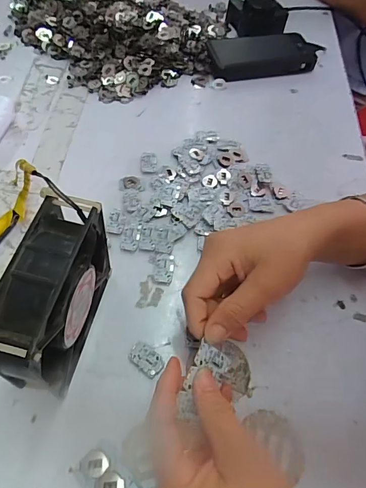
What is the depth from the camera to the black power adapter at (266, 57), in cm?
55.6
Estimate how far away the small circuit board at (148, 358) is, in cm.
32.4
